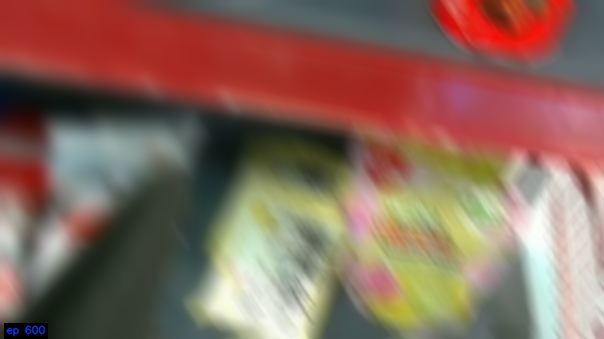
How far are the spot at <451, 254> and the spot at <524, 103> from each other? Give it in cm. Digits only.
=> 29.0
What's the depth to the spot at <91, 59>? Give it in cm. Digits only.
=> 29.3
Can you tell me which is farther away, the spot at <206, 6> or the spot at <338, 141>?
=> spot at <338, 141>
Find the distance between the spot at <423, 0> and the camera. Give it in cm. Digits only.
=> 29.9
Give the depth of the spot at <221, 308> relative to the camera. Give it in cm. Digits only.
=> 61.3
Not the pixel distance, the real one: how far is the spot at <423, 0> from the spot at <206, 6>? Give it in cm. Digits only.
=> 11.1
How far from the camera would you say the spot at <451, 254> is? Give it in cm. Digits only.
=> 53.9
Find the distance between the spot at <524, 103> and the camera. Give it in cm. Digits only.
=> 27.5
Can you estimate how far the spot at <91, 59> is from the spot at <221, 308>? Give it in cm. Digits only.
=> 37.9
